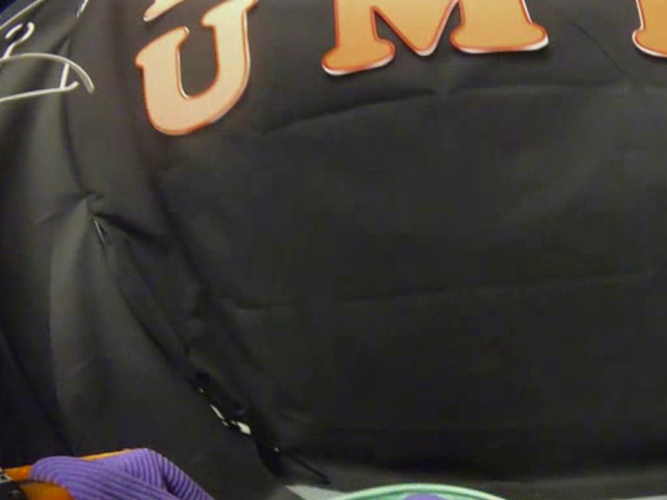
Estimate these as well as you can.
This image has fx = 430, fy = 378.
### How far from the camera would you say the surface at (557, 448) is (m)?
I'd say 0.762 m.

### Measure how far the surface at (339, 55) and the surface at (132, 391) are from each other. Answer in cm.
I get 95.3 cm.

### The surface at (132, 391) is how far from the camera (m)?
0.924 m or so.

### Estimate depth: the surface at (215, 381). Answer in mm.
Somewhere near 1058 mm.

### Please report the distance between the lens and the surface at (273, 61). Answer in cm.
About 69.9 cm.

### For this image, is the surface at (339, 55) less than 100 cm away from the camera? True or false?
true

